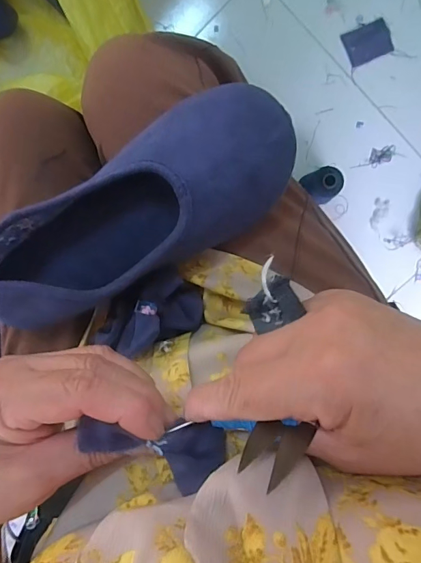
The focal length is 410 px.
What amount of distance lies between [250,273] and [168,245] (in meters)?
0.074

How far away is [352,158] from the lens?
78.6 centimetres

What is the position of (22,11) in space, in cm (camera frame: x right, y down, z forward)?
(-34.5, -49.3, 75.9)

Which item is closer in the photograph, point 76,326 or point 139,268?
point 139,268

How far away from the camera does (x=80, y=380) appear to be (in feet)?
0.594

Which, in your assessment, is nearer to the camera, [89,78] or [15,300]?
[15,300]

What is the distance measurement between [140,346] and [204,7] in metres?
0.715

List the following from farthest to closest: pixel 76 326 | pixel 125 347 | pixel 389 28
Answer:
1. pixel 389 28
2. pixel 76 326
3. pixel 125 347

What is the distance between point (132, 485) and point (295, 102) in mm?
741

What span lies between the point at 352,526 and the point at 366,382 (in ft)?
0.180

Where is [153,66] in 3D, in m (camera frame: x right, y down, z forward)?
(-0.045, -0.168, 0.327)

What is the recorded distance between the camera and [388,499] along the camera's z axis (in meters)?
0.163

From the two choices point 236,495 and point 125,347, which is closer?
point 236,495

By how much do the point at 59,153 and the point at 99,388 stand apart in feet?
0.777

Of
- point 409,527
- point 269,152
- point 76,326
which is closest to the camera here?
point 409,527

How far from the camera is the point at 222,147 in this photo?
0.269 m

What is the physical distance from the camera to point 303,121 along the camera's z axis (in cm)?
78.2

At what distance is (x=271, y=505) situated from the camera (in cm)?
15.6

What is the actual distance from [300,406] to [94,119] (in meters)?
0.303

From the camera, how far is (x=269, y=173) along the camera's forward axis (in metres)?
0.281

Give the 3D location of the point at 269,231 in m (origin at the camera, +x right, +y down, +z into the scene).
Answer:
(0.046, -0.038, 0.323)

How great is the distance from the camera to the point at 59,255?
31.2cm

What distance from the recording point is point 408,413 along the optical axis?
0.504ft
